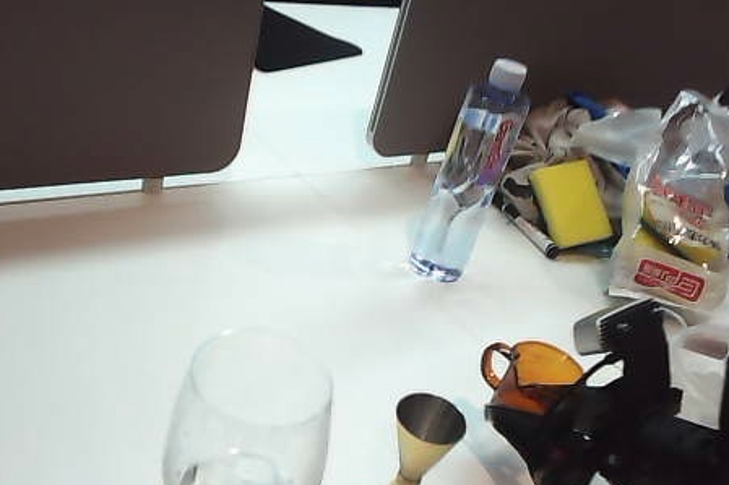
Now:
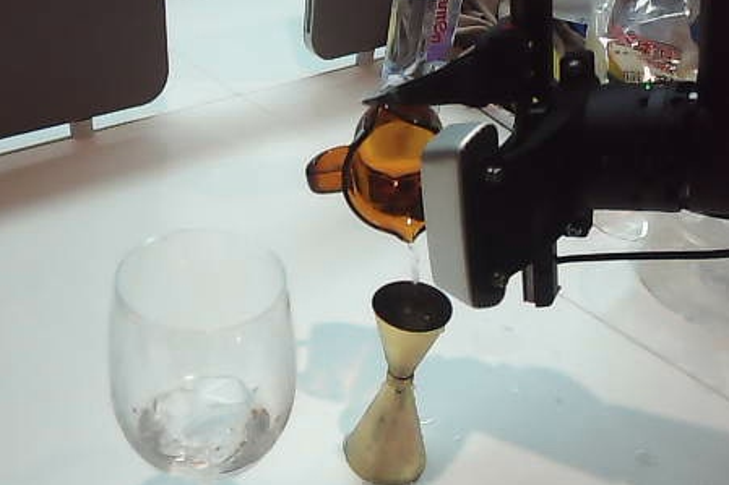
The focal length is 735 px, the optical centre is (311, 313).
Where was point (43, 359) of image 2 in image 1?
[85, 399]
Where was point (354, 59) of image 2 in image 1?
[409, 159]
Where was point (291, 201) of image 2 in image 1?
[332, 289]
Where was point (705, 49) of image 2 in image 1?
moved
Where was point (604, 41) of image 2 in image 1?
[642, 189]
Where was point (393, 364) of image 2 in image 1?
[405, 466]
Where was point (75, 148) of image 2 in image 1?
[142, 201]
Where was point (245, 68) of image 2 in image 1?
[308, 152]
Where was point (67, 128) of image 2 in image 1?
[139, 183]
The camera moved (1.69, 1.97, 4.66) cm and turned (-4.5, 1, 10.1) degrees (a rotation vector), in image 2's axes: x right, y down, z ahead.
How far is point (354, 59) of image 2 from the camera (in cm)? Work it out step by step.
In image 1: (409, 159)
Lens distortion: small
Without the rotation = (409, 159) rotated by (4.5, -1, -10.1) degrees = (364, 84)
Disparity in y = 84 − 59 = 25 px
Pixels from centre = 84 − 313 = -229 px
Depth = (focal length × move down − pixels from centre × move ahead) ÷ disparity = (735 × 1.97 − (-229) × 4.66) ÷ 25 = (1447.95 − (-1067.14)) ÷ 25 = 2515.09 ÷ 25 = 100.6 cm
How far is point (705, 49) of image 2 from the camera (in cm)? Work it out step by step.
In image 1: it moved, so can't triangulate
Estimated depth ≈ 29.5 cm
